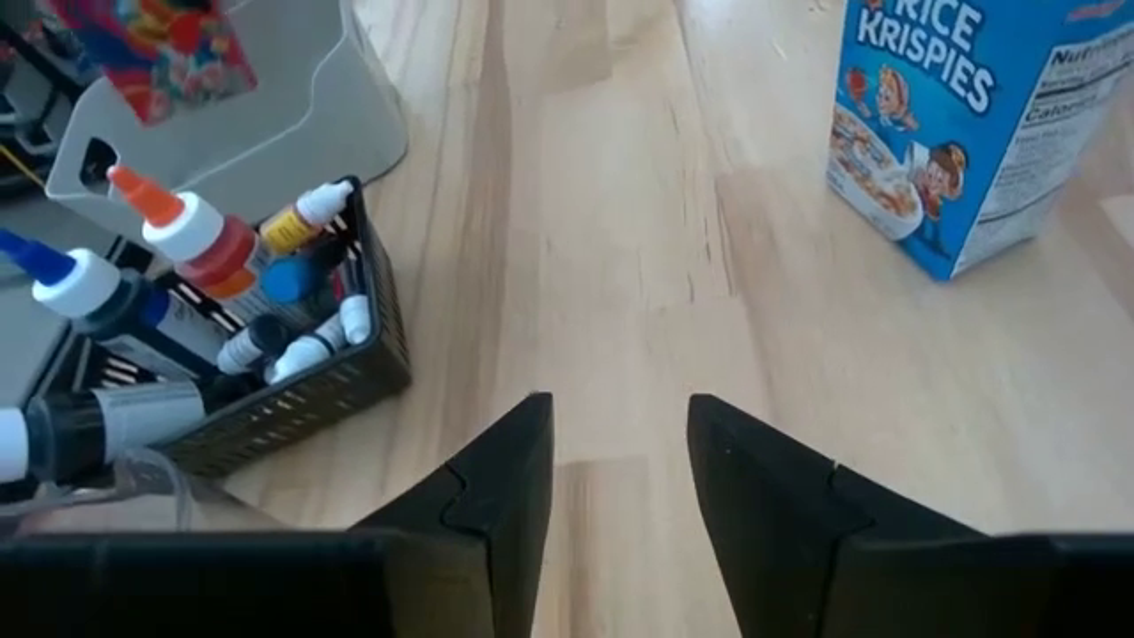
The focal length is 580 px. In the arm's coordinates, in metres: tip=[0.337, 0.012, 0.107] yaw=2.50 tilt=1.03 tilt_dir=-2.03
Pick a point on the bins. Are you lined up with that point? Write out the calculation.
Bins: pixel (323, 110)
Where the gripper would land if lowered straight down: (702, 572)
Gap right in the image ≈ -0.173 m
Gap up in the image ≈ 0.249 m
Image right, in the arm's axes = (cos(yaw), sin(yaw)) = (cos(2.50), sin(2.50)) = (-0.801, 0.598)
Image up, in the arm's axes = (-sin(yaw), cos(yaw)) = (-0.598, -0.801)
Move = gap right * image right + gap up * image up = -0.173 * (-0.801, 0.598) + 0.249 * (-0.598, -0.801) = (-0.010, -0.303) m
New position = tip + move = (0.337, 0.012) + (-0.010, -0.303) = (0.327, -0.291) m
Length of the move = sqrt((-0.010)^2 + (-0.303)^2) = 0.303 m
Lined up (within 0.02 m)? 0.303 >= 0.02, so no
